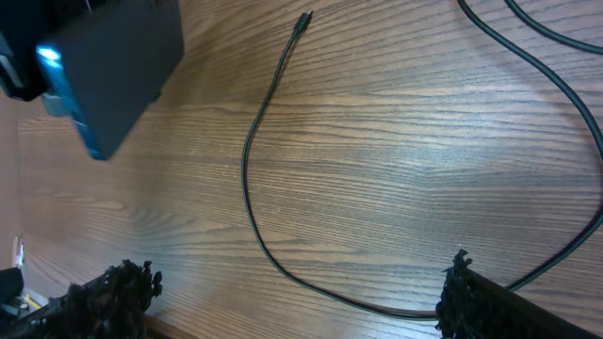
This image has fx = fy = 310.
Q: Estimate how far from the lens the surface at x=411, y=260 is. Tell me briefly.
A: Somewhere near 29.6cm.
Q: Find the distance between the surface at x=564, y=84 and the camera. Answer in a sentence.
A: The surface at x=564, y=84 sits about 21.7cm away.
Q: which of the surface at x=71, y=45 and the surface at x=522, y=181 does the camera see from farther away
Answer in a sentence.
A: The surface at x=522, y=181 is deeper.
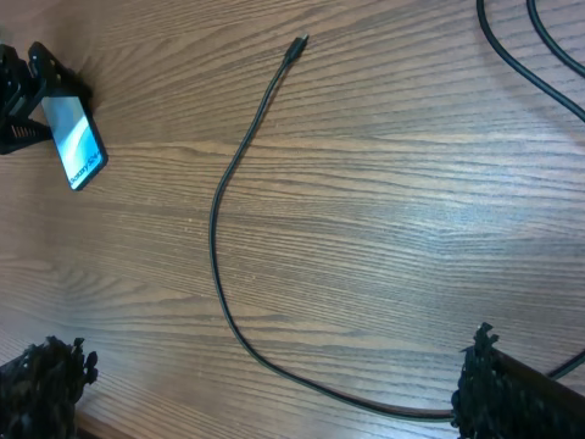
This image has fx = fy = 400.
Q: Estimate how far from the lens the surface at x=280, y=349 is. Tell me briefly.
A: Somewhere near 36.8cm.
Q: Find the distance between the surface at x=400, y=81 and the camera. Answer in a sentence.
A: The surface at x=400, y=81 sits about 32.3cm away.
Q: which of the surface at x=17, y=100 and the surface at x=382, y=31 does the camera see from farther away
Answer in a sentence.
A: The surface at x=17, y=100 is deeper.
